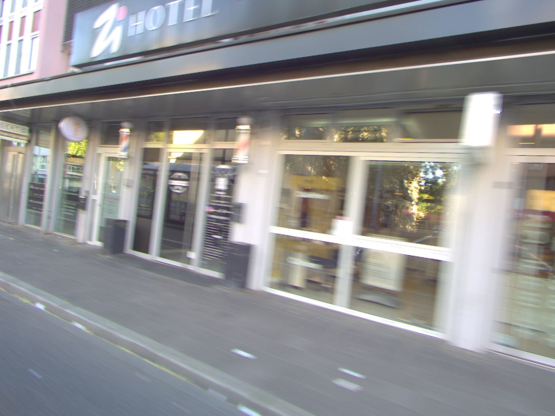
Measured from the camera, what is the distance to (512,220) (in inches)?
157

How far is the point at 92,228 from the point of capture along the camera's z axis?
864 centimetres

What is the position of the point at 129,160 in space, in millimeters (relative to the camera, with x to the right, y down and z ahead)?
(-3287, -1007, 7803)

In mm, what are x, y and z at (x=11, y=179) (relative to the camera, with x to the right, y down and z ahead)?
(-8177, -849, 10921)

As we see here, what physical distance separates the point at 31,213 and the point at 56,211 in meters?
1.70

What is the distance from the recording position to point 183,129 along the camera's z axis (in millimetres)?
8569

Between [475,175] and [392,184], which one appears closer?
[475,175]

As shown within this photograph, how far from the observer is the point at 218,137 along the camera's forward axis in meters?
6.52

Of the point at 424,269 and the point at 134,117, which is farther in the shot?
the point at 424,269

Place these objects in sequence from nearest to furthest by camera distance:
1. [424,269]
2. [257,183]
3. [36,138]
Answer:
[257,183] < [424,269] < [36,138]

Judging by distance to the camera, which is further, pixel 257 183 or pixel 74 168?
pixel 74 168

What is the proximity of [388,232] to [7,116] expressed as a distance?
1110 centimetres

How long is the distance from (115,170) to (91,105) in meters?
1.59

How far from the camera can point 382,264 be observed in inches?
232

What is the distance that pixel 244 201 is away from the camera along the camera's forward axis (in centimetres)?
596

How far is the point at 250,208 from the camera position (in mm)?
5897

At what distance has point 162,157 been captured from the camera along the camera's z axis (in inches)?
284

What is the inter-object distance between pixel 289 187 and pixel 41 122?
26.6ft

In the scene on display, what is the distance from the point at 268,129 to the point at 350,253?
2.39 metres

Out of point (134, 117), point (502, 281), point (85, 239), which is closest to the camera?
point (502, 281)

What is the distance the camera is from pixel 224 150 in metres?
6.48

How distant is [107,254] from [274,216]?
404cm

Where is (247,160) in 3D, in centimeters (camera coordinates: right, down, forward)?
(-50, -77, 583)
